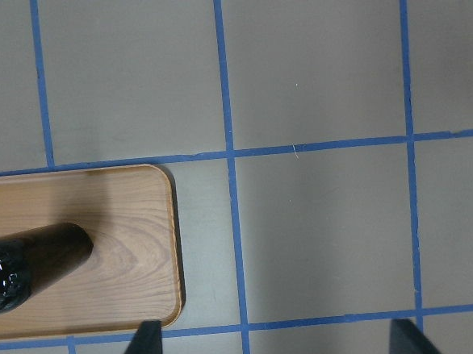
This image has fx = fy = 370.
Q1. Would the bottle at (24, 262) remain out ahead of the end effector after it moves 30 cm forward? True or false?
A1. false

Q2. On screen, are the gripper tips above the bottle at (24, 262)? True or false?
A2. False.

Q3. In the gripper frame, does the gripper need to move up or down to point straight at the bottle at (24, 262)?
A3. It's down.

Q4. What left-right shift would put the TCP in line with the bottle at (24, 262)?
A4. From here, 8.9 in to the left.

